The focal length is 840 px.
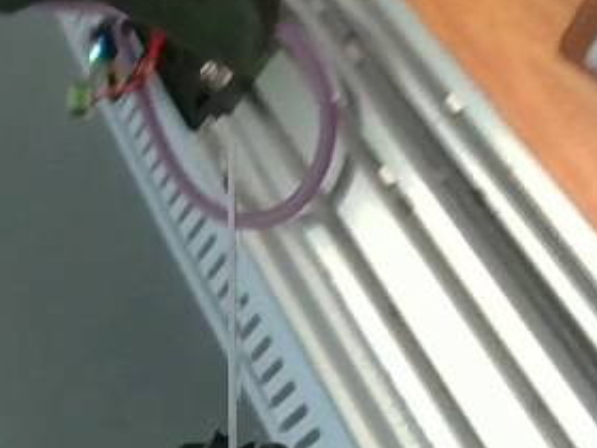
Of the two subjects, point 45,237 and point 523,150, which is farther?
point 45,237

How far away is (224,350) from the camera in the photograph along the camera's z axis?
0.381 metres

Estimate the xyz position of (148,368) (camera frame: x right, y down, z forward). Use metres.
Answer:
(-0.076, 0.072, 0.422)

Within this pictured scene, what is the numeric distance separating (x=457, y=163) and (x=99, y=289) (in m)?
0.228

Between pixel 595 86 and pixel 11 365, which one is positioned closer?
pixel 595 86

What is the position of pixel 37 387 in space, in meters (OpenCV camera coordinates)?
(-0.158, 0.098, 0.499)

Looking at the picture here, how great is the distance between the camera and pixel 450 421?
304 mm

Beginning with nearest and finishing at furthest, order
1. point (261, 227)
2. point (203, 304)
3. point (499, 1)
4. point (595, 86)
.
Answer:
point (595, 86), point (499, 1), point (261, 227), point (203, 304)

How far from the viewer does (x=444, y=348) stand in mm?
304

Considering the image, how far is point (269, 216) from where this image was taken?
35.6cm

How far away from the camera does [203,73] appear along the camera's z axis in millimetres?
368

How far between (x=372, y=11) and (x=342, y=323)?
0.122m

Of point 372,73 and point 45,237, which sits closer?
point 372,73

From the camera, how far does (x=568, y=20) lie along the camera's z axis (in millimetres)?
268

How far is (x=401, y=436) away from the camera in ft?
1.040

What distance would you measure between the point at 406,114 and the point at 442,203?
0.040 m

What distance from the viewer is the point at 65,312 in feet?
1.561

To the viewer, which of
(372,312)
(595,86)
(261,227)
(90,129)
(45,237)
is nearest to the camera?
(595,86)

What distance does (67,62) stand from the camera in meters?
0.469

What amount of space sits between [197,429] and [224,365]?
0.039 m

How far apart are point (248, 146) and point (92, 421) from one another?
192mm

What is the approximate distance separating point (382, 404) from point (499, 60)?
13.3 cm

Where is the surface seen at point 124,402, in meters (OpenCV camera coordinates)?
(-0.091, 0.093, 0.436)
